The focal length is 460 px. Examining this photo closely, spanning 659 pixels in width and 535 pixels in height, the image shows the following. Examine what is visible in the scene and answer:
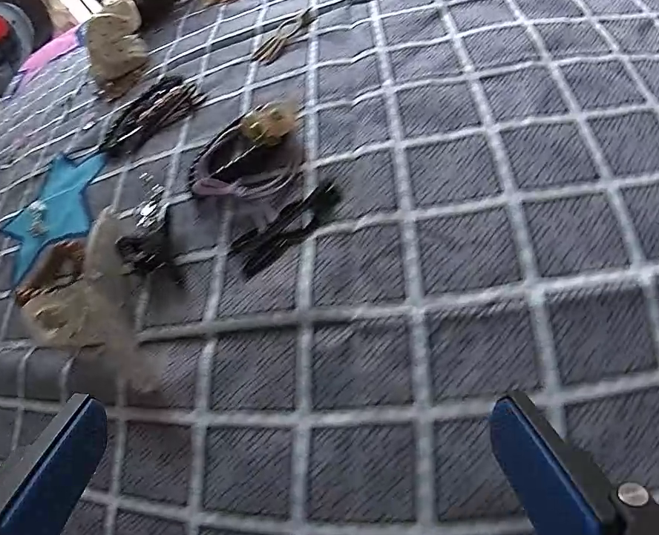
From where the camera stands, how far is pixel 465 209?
6.88 inches

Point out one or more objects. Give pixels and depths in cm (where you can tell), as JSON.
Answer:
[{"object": "bracelet", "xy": [54, 267]}, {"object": "black clip", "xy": [288, 226], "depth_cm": 20.0}]

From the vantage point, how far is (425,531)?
4.87 inches

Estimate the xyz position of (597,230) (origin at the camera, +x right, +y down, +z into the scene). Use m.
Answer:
(0.101, -0.014, 0.151)

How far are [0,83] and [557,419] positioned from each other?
200.4 cm

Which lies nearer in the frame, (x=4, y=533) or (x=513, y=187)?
(x=4, y=533)

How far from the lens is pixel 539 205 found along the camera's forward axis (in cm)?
16.4

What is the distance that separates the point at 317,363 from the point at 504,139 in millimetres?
123

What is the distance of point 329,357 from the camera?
164 millimetres

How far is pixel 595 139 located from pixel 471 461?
0.460 feet

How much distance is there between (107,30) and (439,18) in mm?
282

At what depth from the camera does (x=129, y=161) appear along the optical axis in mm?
275

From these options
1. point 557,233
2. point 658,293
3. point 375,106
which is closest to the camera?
point 658,293

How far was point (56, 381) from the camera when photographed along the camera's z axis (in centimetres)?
20.4

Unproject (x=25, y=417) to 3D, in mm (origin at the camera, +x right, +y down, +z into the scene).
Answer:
(-165, 83, 200)

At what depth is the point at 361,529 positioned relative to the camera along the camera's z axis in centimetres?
13.0

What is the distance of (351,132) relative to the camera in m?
0.22
